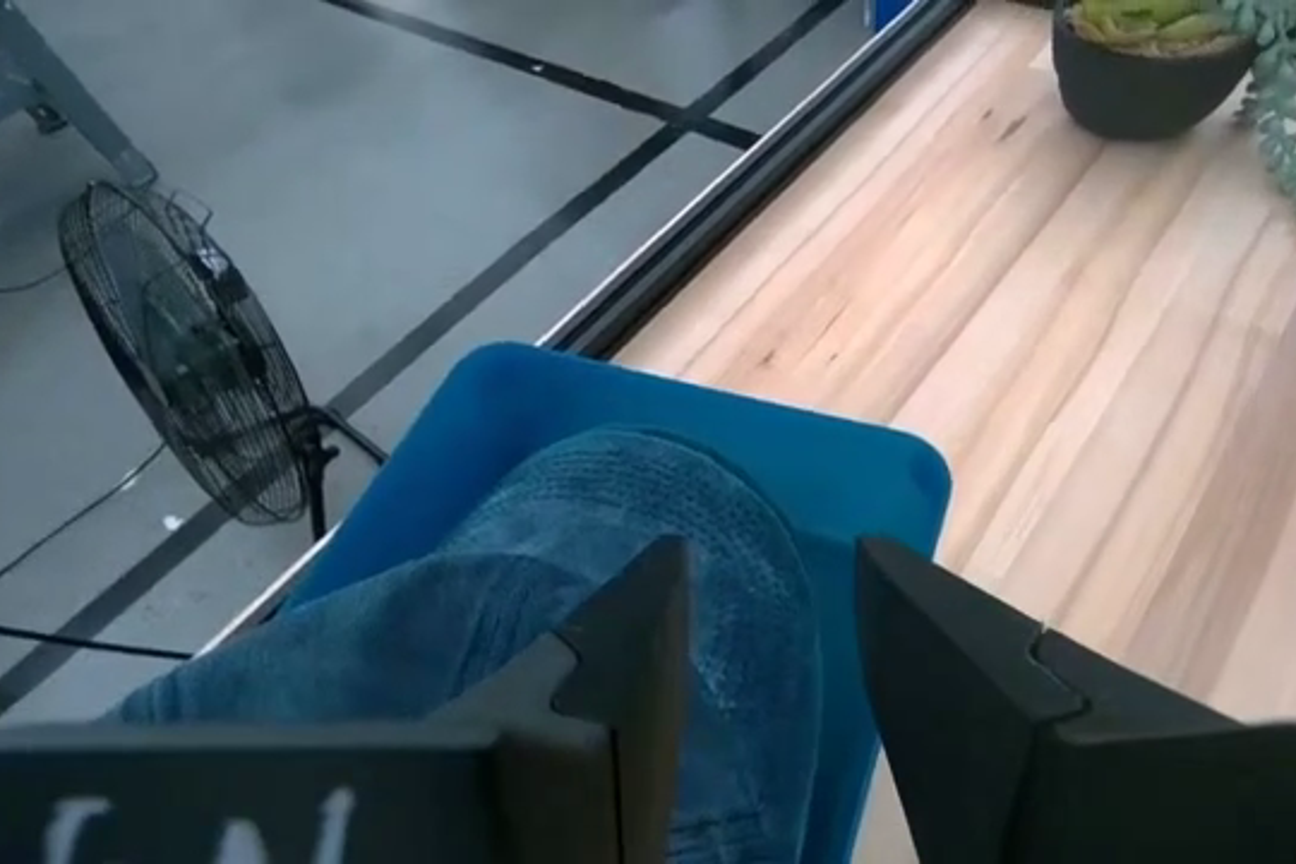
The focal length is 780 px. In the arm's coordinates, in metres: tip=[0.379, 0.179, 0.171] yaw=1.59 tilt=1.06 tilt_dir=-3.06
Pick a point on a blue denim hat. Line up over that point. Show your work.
Blue denim hat: at (627, 519)
Where the gripper would land: (800, 807)
Error right in the image ≈ -0.047 m
Error up in the image ≈ 0.083 m
Image right, in the arm's axes = (cos(yaw), sin(yaw)) = (cos(1.59), sin(1.59)) = (-0.019, 1.000)
Image up, in the arm's axes = (-sin(yaw), cos(yaw)) = (-1.000, -0.019)
Move = error right × image right + error up × image up = -0.047 × (-0.019, 1.000) + 0.083 × (-1.000, -0.019) = (-0.082, -0.049) m
New position = tip + move = (0.379, 0.179) + (-0.082, -0.049) = (0.297, 0.130) m
Distance to move = √((-0.082)² + (-0.049)²) = 0.096 m
Already lined up (within 0.02 m)? 0.096 ≥ 0.02, so no
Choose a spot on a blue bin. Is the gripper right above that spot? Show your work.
Blue bin: at (877, 469)
Where the gripper would land: (800, 807)
Error right in the image ≈ 0.033 m
Error up in the image ≈ 0.104 m
Image right, in the arm's axes = (cos(yaw), sin(yaw)) = (cos(1.59), sin(1.59)) = (-0.019, 1.000)
Image up, in the arm's axes = (-sin(yaw), cos(yaw)) = (-1.000, -0.019)
Move = error right × image right + error up × image up = 0.033 × (-0.019, 1.000) + 0.104 × (-1.000, -0.019) = (-0.105, 0.031) m
New position = tip + move = (0.379, 0.179) + (-0.105, 0.031) = (0.274, 0.210) m
Distance to move = √((-0.105)² + 0.031²) = 0.109 m
Lined up (within 0.02 m)? 0.109 ≥ 0.02, so no
